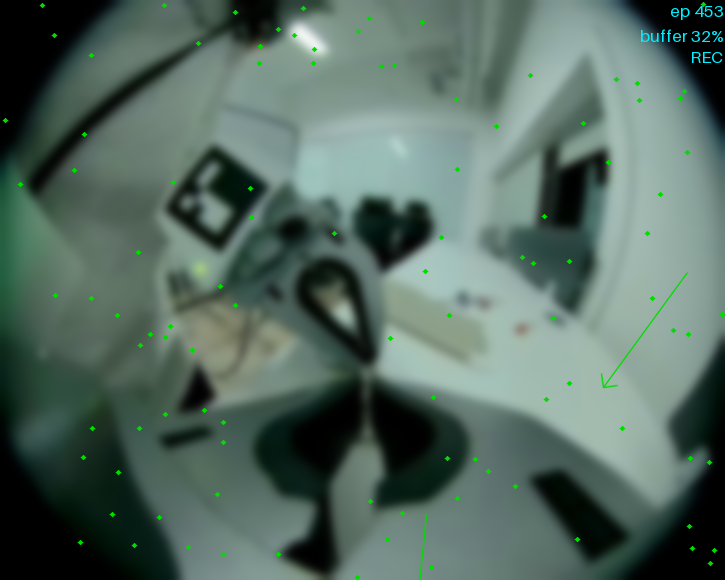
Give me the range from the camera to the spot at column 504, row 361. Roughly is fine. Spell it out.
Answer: Nineteen centimetres.
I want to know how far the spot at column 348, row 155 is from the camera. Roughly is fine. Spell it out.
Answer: Two hundred fifty-two centimetres.
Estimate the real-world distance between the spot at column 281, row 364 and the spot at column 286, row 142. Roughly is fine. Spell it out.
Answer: One hundred eighty-three centimetres.
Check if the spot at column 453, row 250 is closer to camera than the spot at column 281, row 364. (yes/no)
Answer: No.
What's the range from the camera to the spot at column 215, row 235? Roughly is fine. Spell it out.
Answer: Eight centimetres.
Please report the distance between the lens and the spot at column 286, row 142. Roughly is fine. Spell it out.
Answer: One hundred sixteen centimetres.
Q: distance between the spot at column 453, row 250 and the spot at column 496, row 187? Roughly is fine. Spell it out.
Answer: One hundred eighty-five centimetres.
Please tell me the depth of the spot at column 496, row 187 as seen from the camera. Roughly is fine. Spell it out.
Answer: One hundred eighty-seven centimetres.
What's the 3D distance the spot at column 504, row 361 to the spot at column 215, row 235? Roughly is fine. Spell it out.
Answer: Thirty-three centimetres.
